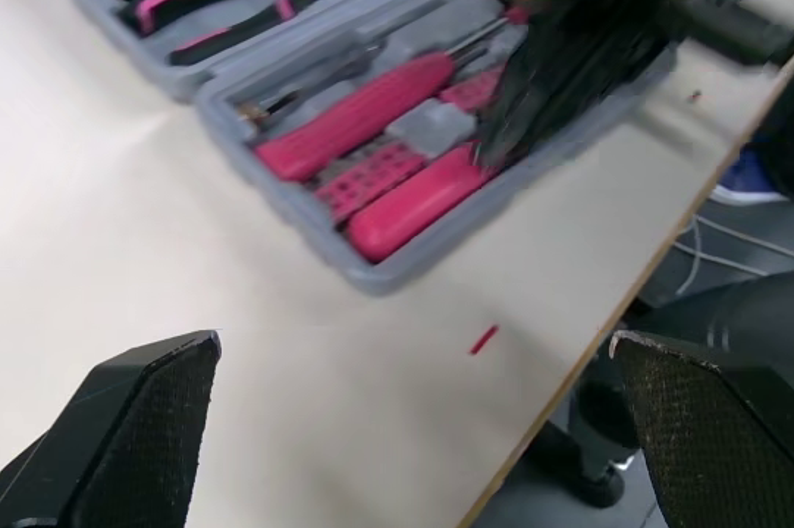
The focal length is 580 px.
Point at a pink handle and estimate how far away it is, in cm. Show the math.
Location: (297, 156)
Endpoints: (349, 97), (372, 138)
Span in pixels = sqrt((372 - 349)**2 + (138 - 97)**2) = 47 px
True span ~ 2.0 cm
Depth = focal length * true span / span in pixels = 580 * 2.0 / 47 = 24.7 cm
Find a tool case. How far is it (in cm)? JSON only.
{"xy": [411, 6], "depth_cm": 28.3}
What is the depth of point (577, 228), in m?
0.252
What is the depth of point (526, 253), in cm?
24.3
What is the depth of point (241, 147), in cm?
22.9
